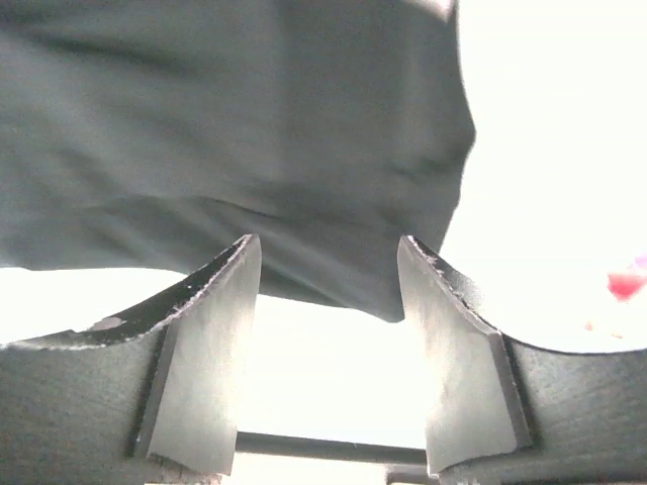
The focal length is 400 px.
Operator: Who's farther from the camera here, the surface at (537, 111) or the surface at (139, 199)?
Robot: the surface at (139, 199)
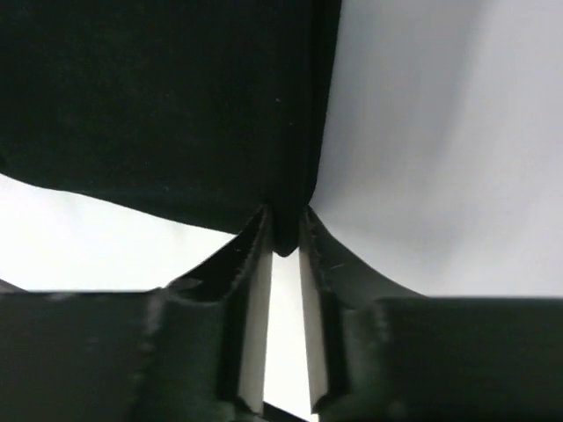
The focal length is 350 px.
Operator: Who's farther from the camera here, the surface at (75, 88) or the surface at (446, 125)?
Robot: the surface at (75, 88)
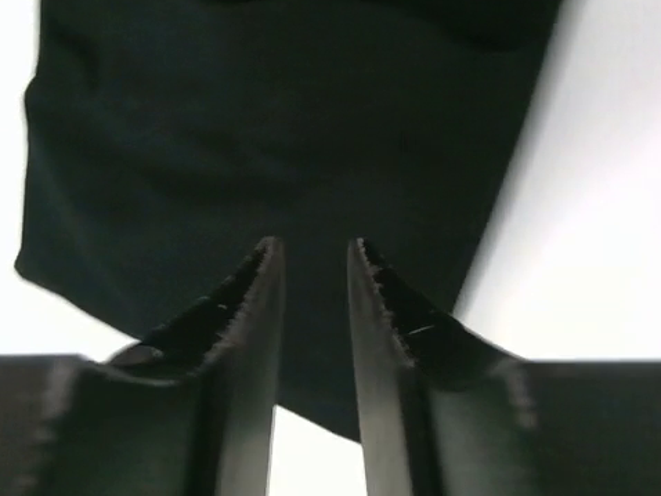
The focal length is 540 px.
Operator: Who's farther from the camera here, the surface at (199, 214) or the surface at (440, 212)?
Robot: the surface at (199, 214)
